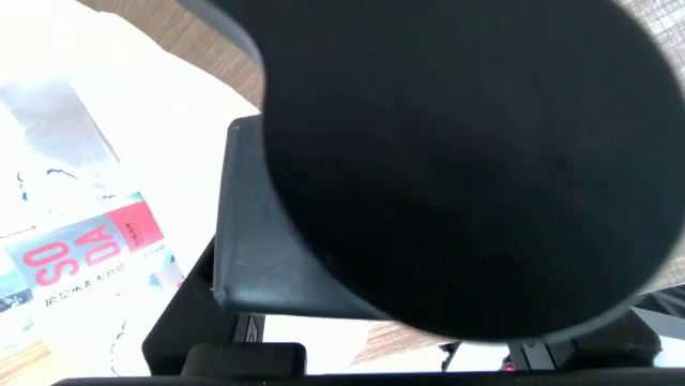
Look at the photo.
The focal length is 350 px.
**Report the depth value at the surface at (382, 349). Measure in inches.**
11.1 inches.

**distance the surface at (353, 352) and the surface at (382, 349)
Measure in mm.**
24 millimetres.

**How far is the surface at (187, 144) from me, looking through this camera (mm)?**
244 millimetres.

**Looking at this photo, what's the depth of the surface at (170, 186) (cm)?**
24.0 centimetres.

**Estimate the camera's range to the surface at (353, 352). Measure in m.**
0.280 metres.

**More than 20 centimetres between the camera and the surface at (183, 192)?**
Yes.

